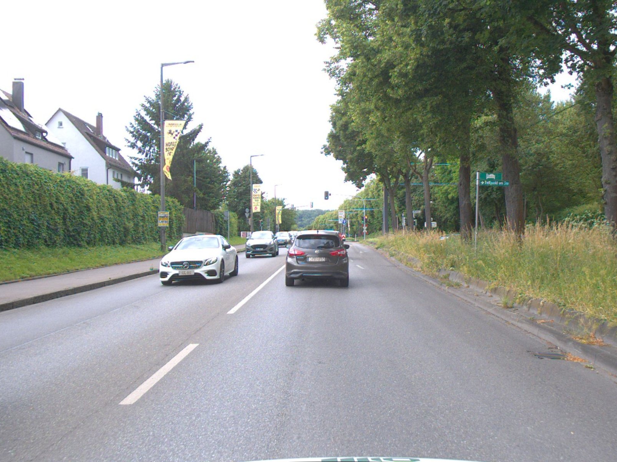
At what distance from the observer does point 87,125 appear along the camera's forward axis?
242 feet

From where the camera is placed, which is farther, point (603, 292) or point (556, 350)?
point (603, 292)

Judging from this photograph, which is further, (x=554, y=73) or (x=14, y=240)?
(x=14, y=240)

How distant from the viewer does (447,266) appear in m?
19.2

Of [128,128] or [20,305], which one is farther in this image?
[128,128]

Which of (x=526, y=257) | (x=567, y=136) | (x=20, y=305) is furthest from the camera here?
(x=567, y=136)

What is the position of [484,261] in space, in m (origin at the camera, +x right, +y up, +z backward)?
(4.46, -0.74, -15.61)

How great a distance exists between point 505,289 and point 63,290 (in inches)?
448

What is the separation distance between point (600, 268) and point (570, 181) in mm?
44628

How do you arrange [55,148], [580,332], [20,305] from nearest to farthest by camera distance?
[580,332], [20,305], [55,148]

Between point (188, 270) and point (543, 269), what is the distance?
1074 centimetres

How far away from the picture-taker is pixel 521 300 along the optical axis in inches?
454

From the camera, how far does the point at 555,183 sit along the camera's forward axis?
178ft

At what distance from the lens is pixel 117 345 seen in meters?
8.89

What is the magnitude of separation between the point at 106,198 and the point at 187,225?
20.9 metres

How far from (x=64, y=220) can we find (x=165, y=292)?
12585 mm

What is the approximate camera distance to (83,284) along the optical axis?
18266mm

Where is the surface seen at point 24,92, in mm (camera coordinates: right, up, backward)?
(-24244, 11264, -54412)

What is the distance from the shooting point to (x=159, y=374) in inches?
266

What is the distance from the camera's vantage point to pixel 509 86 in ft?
59.4

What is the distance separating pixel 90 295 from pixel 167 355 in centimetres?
981

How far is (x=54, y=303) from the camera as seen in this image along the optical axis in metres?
15.1

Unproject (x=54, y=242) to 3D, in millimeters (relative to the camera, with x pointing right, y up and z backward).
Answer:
(-10608, -465, -26580)
